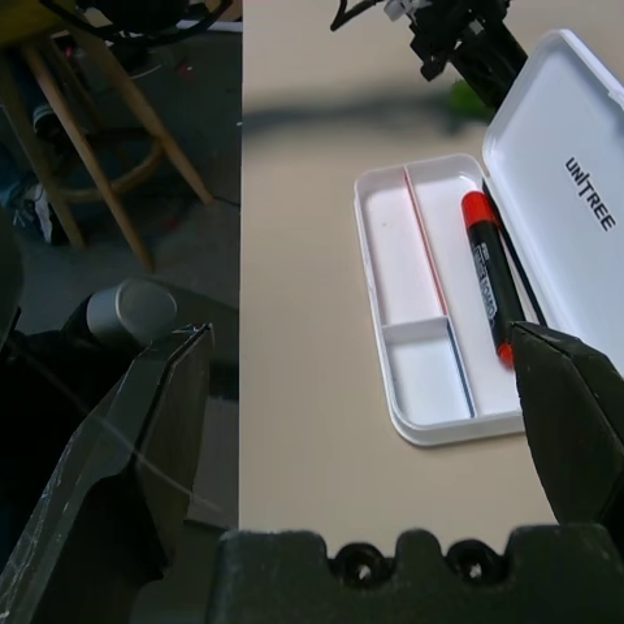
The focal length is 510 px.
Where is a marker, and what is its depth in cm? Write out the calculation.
Pixel: (503, 308)
Edge pixels: (480, 282), (511, 274)
Span in pixels = √((511 - 480)² + (282 - 274)²) = 32 px
Physical span ≈ 1.7 cm
Depth = focal length · physical span / span in pixels = 510 · 1.7 / 32 = 27.1 cm
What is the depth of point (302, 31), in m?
0.534
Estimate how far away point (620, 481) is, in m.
0.076
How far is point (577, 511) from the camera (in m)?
0.088
